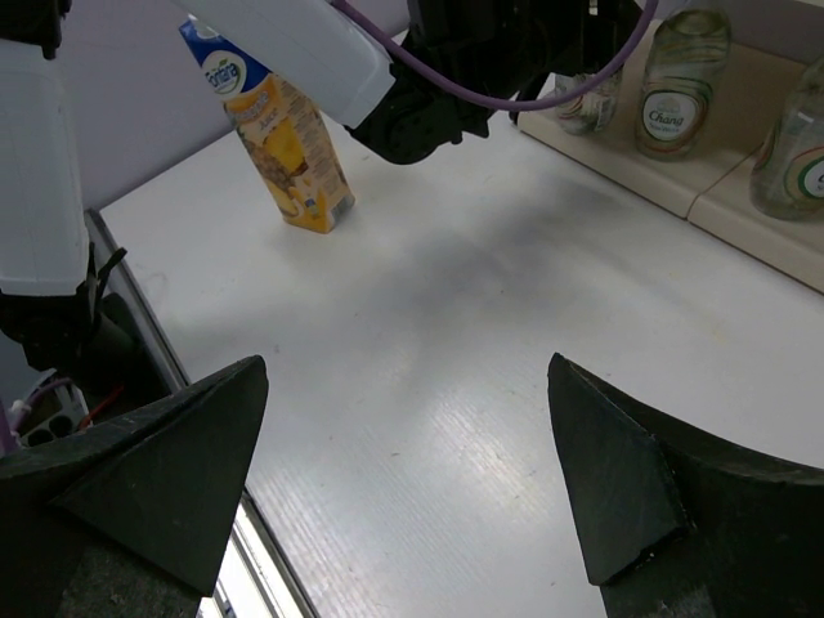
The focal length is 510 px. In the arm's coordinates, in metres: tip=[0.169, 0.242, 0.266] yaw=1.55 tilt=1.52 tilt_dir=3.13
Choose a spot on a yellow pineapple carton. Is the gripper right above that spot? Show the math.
Yellow pineapple carton: pixel (278, 125)
Going straight down, the gripper lands at: (492, 551)
Offset right in the image ≈ -0.157 m
Offset up in the image ≈ 0.338 m
Image right, in the arm's axes = (cos(yaw), sin(yaw)) = (cos(1.55), sin(1.55)) = (0.021, 1.000)
Image up, in the arm's axes = (-sin(yaw), cos(yaw)) = (-1.000, 0.021)
Move = offset right × image right + offset up × image up = -0.157 × (0.021, 1.000) + 0.338 × (-1.000, 0.021) = (-0.341, -0.150) m
Target = tip + move = (0.169, 0.242) + (-0.341, -0.150) = (-0.172, 0.092) m
Length of the move = √((-0.341)² + (-0.150)²) = 0.373 m
Lined up (within 0.02 m)? 0.373 ≥ 0.02, so no
